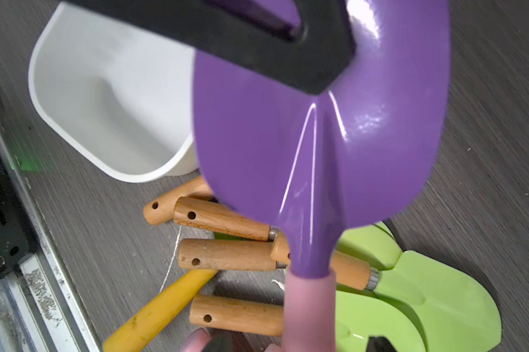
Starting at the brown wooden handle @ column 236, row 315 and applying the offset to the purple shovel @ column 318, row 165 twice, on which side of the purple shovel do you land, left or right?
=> right
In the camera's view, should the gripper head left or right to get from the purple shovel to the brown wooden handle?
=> left
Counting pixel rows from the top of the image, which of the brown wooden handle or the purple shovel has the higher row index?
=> the brown wooden handle
